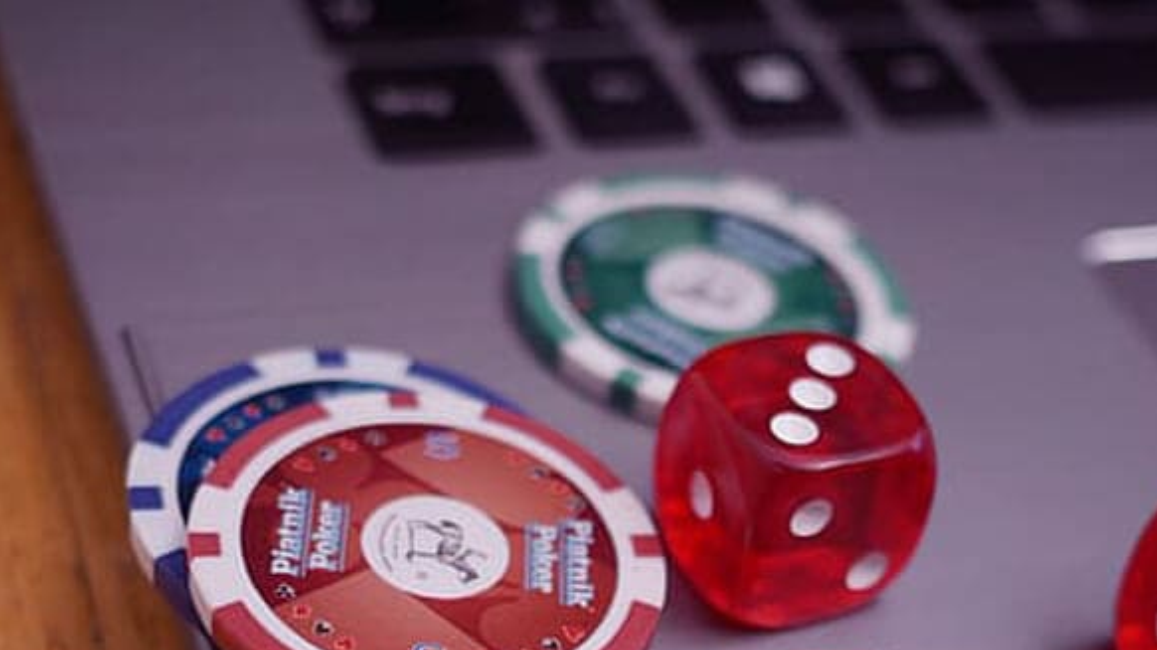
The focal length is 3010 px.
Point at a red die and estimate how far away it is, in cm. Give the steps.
Pixel: (790, 478)
Opposite edges: (760, 627), (822, 334)
Size in pixels = sqrt((822 - 760)**2 + (627 - 334)**2) = 299 px
Physical size ~ 2.5 cm
Distance = focal length * physical size / size in pixels = 3010 * 2.5 / 299 = 25.2 cm
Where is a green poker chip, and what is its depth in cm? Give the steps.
Pixel: (690, 277)
Opposite edges: (513, 283), (891, 273)
Size in pixels = sqrt((891 - 513)**2 + (283 - 273)**2) = 378 px
Physical size ~ 3.6 cm
Distance = focal length * physical size / size in pixels = 3010 * 3.6 / 378 = 28.7 cm
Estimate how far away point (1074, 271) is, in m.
0.304
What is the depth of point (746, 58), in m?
0.315
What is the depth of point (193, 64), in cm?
29.9
